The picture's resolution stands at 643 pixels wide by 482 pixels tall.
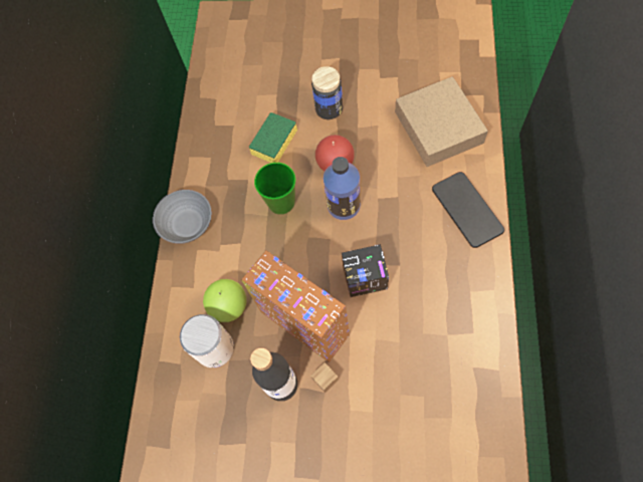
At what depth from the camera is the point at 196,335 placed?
1039 millimetres

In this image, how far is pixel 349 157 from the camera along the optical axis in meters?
1.22

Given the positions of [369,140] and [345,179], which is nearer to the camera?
[345,179]

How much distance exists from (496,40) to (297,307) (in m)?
1.57

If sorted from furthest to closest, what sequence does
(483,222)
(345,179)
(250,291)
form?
(483,222)
(345,179)
(250,291)

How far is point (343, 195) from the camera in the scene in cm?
112.5

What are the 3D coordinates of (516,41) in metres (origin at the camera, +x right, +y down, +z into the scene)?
(0.688, -0.702, 2.116)

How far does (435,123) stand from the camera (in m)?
1.24

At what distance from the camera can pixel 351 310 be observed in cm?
115.0

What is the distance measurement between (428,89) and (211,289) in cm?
61.7

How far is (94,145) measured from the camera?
118.8cm

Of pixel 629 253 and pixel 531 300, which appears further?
pixel 531 300

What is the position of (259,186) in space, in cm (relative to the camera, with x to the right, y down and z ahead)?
(-12.3, -10.9, 119.3)

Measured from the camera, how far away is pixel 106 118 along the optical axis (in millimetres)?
1239

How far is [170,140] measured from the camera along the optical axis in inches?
63.86

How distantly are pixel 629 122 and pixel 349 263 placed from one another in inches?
22.91

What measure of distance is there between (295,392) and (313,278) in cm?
22.1

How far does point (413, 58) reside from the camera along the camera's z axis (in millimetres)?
1371

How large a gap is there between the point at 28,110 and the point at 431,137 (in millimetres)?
744

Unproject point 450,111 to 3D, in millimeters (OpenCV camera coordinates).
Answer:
(268, -268, 1250)

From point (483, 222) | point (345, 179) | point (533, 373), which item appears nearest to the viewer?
point (345, 179)

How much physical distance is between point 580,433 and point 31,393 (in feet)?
3.71
